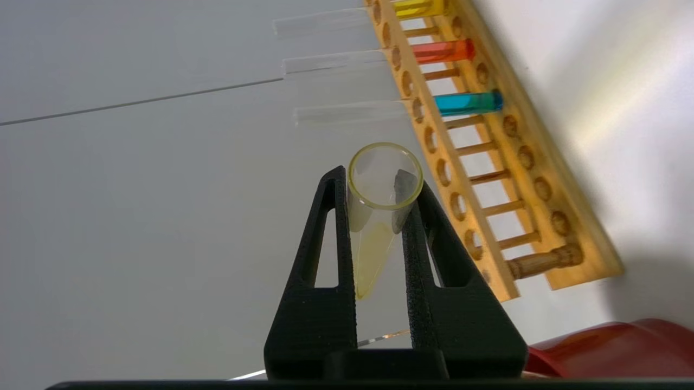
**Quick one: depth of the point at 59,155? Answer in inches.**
Roughly 18.6 in.

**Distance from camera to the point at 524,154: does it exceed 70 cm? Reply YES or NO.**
NO.

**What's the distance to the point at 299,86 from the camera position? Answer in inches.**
Roughly 21.5 in.

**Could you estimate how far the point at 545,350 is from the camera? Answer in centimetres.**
Roughly 19.8 cm.

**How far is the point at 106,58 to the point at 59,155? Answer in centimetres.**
Roughly 17.1 cm.

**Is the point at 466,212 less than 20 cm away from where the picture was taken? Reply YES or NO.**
NO.

